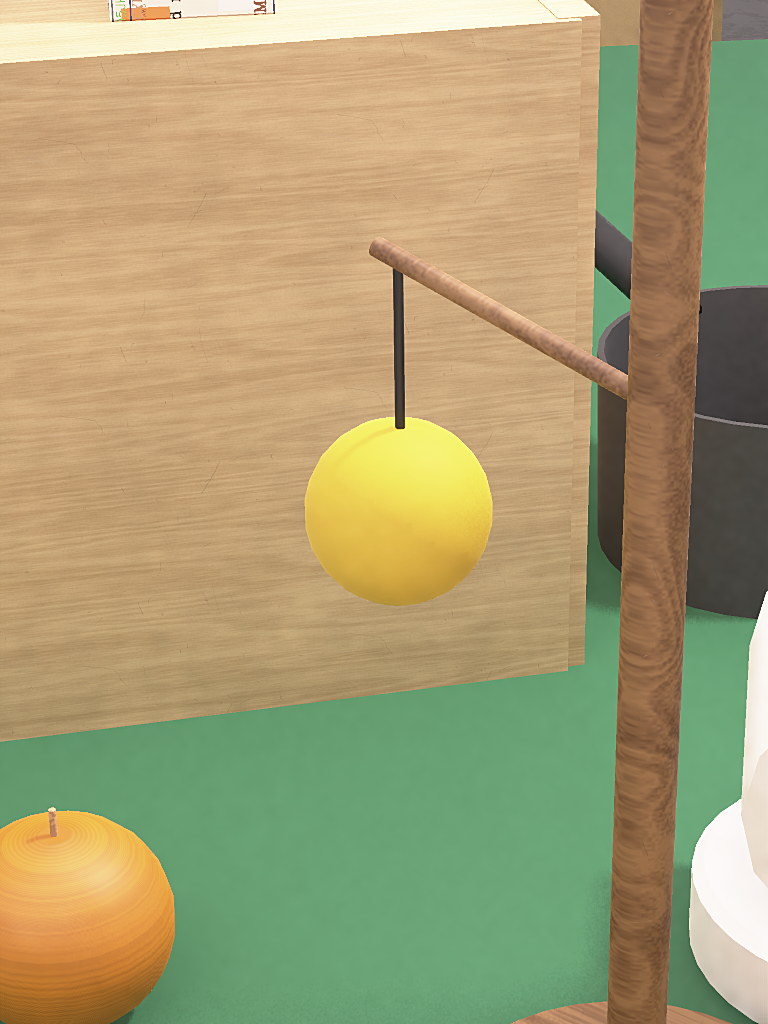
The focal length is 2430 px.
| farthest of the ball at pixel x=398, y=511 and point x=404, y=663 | Point x=404, y=663. |
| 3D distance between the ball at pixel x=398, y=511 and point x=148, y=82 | 10 inches. |
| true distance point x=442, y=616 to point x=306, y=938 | 7 inches. |
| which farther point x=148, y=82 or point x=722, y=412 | Point x=722, y=412. |
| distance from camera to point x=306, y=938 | 35 inches. |
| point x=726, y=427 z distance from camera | 41 inches. |
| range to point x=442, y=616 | 40 inches. |
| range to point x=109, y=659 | 39 inches. |
